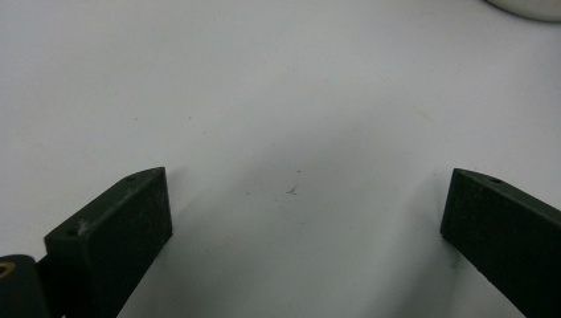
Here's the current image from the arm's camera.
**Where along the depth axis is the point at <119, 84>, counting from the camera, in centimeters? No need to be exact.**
About 13 centimeters from the camera.

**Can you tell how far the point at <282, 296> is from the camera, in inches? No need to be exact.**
Somewhere near 4 inches.

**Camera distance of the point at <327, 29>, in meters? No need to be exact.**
Its depth is about 0.14 meters.

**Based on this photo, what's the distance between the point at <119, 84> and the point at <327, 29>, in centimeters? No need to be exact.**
My estimate is 10 centimeters.

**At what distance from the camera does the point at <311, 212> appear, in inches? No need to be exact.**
About 4 inches from the camera.

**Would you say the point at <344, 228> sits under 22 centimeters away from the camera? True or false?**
true

